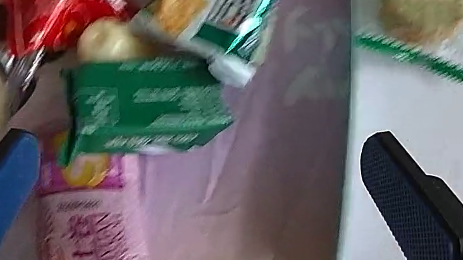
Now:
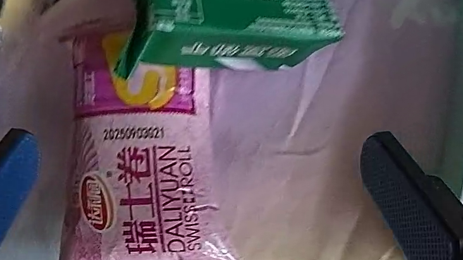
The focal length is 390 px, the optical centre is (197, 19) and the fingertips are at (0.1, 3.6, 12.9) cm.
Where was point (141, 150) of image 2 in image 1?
[83, 217]
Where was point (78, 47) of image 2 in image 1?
[39, 143]
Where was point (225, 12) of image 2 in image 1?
[134, 114]
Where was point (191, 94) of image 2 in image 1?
[119, 175]
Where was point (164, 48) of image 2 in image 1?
[91, 145]
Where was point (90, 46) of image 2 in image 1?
[45, 142]
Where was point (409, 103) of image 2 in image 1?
[308, 166]
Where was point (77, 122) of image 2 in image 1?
[39, 199]
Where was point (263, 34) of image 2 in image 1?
[163, 128]
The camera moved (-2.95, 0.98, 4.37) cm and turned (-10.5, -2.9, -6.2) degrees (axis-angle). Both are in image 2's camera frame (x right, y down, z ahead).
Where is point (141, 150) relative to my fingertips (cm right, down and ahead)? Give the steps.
Match in image 1: (83, 217)
Lens distortion: too large to triangulate
Estimated depth ≈ 11.5 cm
Right of the camera ≈ -1.7 cm
Down from the camera ≈ 4.1 cm
From the fingertips = (right, down, depth) − fingertips = (-1.7, 4.1, 11.5) − (0.1, 3.6, 12.9) = (-1.8, 0.5, -1.4) cm
Would the fingertips close on that exact spot? yes
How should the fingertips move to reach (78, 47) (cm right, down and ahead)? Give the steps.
Match in image 1: (39, 143)
Lens distortion: too large to triangulate
Estimated depth ≈ 14.0 cm
Right of the camera = (x − centre x) × depth ÷ focal length = (78 − 197) × 14.0 ÷ 390 = -4.3 cm
Down from the camera = (y − centre y) × depth ÷ focal length = (47 − 19) × 14.0 ÷ 390 = 1.0 cm
From the fingertips = (right, down, depth) − fingertips = (-4.3, 1.0, 14.0) − (0.1, 3.6, 12.9) = (-4.4, -2.6, 1.1) cm
Would the fingertips close on that exact spot? no
